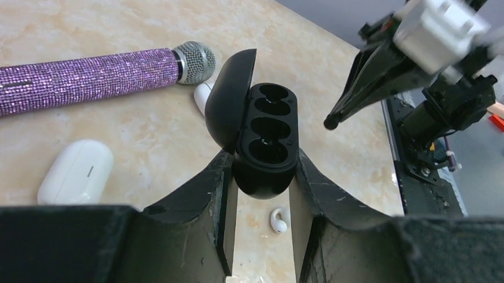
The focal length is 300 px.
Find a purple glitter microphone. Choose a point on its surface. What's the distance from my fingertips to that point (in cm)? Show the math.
Where the fingertips would meet: pixel (262, 155), depth ≈ 14.9 cm
Purple glitter microphone: pixel (14, 90), depth ≈ 22.8 cm
Forward = object depth − fingertip depth = 22.8 − 14.9 = 7.9 cm
Right of the fingertips ≈ -19.0 cm
Down from the fingertips ≈ -3.9 cm
Distance = √(forward² + right² + down²) = √(7.9² + (-19.0)² + (-3.9)²) = 20.9 cm
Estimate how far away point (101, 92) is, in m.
0.278
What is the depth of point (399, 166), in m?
0.461
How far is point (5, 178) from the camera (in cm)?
21.7
